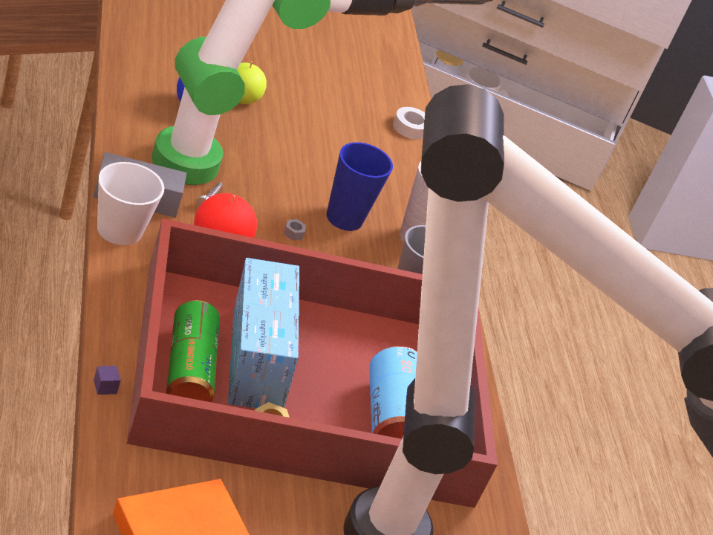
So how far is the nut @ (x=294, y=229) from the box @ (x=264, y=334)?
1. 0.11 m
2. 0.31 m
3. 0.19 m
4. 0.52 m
2.
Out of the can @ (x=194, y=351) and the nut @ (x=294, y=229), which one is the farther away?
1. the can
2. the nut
2.
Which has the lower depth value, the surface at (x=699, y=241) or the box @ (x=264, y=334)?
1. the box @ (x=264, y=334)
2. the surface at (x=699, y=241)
1.
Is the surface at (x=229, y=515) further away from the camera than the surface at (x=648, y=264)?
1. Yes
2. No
1.
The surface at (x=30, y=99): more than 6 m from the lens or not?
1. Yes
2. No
2.
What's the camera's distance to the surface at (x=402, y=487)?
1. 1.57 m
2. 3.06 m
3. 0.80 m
1.
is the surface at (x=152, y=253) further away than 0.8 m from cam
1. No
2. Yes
2.
